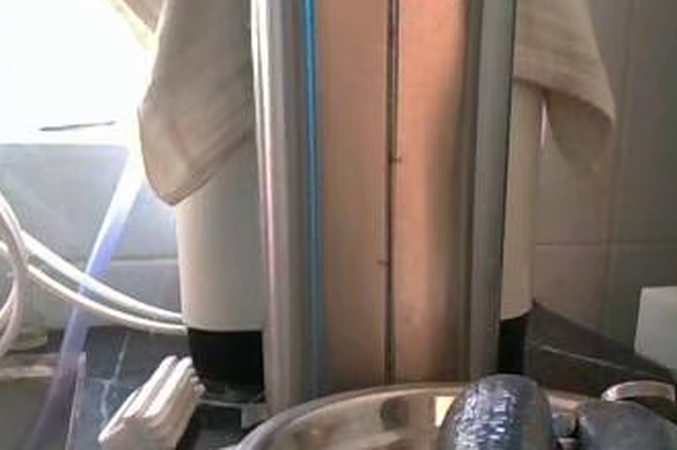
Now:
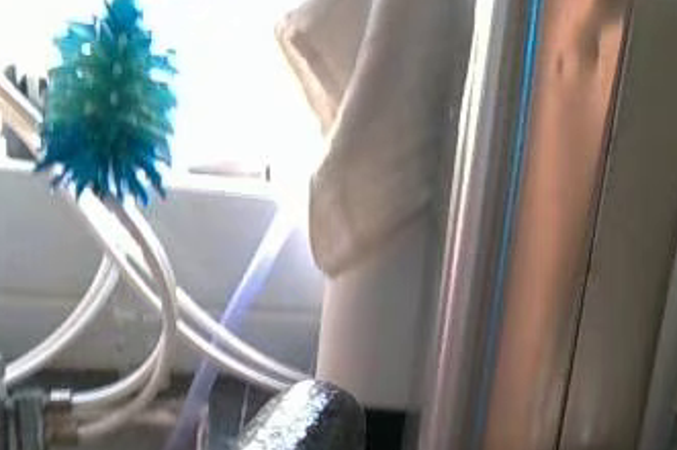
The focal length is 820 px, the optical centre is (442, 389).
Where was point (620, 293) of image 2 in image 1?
[429, 182]
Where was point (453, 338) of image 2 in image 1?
[279, 244]
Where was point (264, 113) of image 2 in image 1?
[105, 60]
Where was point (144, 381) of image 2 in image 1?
[1, 328]
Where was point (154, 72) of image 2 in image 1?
out of view
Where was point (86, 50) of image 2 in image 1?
out of view
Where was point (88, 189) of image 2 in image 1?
out of view
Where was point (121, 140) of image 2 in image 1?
out of view
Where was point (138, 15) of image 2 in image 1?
out of view
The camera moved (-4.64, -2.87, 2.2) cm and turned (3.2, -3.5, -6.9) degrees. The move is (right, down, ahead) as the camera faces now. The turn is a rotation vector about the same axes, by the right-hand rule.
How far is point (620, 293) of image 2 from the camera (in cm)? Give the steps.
Match in image 1: (429, 182)
Lens distortion: small
Corrected for the turn = (429, 182) rotated by (-3.2, 3.5, 6.9) degrees = (501, 233)
Shift in x = 501 − 620 = -119 px
Pixels from centre = 501 − 442 = 59 px
Depth = (focal length × move right − pixels from centre × move ahead) / shift = (820 × (-4.64) − 59 × 2.2) / (-119) = (-3804.8 − 129.8) / (-119) = -3934.6 / (-119) = 33.1 cm
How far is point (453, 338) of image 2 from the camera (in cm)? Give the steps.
Match in image 1: (279, 244)
Lens distortion: small
Corrected for the turn = (279, 244) rotated by (-3.2, 3.5, 6.9) degrees = (347, 277)
Shift in x = 347 − 453 = -106 px
Pixels from centre = 347 − 442 = -95 px
Depth = (focal length × move right − pixels from centre × move ahead) / shift = (820 × (-4.64) − (-95) × 2.2) / (-106) = (-3804.8 − (-209)) / (-106) = -3595.8 / (-106) = 33.9 cm
